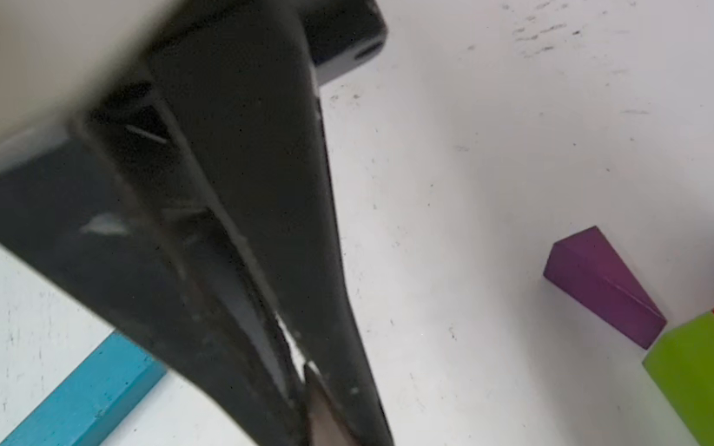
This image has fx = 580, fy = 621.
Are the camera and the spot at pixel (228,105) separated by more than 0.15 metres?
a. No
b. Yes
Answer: a
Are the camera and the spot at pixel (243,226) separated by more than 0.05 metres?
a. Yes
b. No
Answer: a
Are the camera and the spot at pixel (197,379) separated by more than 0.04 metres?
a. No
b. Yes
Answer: b
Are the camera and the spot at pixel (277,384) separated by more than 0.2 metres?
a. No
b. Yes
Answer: a
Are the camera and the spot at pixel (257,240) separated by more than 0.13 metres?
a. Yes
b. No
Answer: b
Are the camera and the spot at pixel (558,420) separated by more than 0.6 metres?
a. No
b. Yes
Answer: a
